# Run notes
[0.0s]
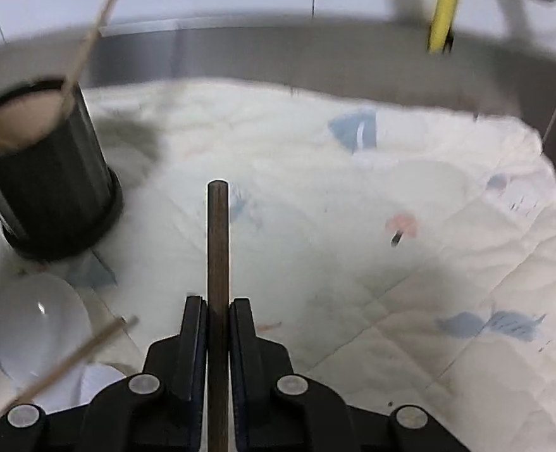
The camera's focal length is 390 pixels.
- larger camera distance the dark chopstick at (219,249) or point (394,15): point (394,15)
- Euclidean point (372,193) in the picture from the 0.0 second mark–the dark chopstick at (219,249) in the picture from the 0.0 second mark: 8.9 inches
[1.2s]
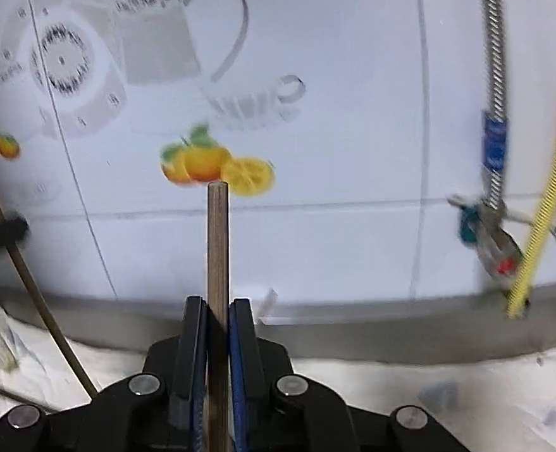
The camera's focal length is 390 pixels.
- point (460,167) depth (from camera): 12.2 inches
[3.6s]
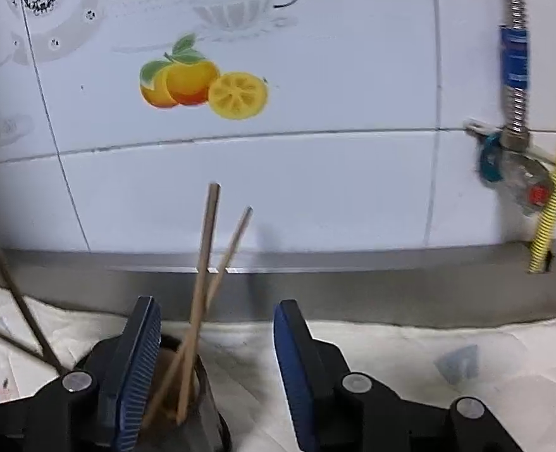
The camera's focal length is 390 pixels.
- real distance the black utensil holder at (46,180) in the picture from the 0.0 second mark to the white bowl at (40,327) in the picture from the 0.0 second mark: 4.0 inches
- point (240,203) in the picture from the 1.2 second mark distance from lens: 13.6 inches
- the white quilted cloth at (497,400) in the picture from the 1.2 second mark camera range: 13.8 inches
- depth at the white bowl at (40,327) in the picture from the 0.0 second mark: 8.6 inches
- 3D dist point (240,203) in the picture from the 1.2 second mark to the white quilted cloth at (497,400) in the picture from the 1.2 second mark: 14.0 inches
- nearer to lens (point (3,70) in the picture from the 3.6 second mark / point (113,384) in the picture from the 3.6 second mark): point (113,384) in the picture from the 3.6 second mark
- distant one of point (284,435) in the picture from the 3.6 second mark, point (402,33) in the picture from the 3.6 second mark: point (284,435) in the picture from the 3.6 second mark
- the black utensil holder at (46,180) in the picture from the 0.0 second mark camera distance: 8.8 inches
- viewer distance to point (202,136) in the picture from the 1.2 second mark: 12.5 inches
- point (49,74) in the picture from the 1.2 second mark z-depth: 11.6 inches
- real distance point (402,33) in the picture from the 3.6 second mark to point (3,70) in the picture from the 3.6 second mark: 13.5 inches
